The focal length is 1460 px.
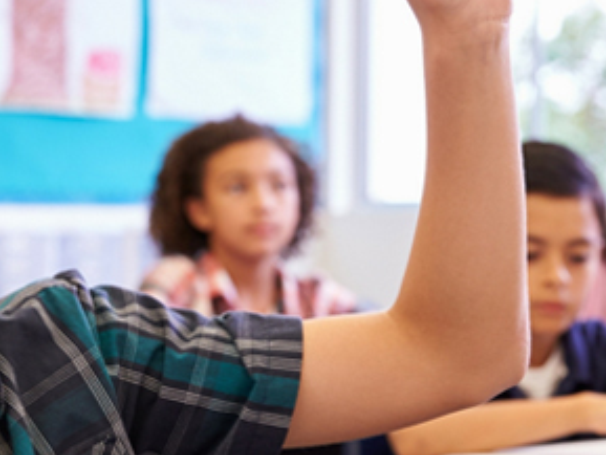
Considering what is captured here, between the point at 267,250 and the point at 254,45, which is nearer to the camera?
the point at 267,250

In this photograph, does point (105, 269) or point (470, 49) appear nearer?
point (470, 49)

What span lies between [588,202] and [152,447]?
1.62 meters

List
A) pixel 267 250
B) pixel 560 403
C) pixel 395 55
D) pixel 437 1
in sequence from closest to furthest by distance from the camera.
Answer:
pixel 437 1, pixel 560 403, pixel 267 250, pixel 395 55

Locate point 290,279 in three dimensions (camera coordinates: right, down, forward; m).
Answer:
(-0.03, 0.13, 3.63)

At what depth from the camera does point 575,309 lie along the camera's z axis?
2.55 m

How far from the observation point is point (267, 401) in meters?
1.06

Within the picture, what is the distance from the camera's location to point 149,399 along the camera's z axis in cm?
107

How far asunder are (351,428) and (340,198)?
545 cm

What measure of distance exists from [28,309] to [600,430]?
1.34 meters

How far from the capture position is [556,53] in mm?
6066

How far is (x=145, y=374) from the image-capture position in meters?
1.07

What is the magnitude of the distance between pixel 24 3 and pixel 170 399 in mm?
4549

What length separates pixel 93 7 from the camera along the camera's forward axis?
5633 millimetres

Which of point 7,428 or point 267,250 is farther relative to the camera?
point 267,250

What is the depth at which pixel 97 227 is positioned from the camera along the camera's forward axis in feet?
18.6

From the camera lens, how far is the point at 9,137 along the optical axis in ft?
17.7

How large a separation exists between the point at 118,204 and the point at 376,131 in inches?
55.4

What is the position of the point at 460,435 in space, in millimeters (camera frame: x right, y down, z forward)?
(227, 303, 2202)

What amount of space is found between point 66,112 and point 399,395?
463 cm

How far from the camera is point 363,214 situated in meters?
6.40

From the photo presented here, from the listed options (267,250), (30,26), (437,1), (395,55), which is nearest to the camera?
(437,1)

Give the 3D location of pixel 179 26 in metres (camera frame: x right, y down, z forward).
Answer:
(-0.50, -0.82, 5.91)
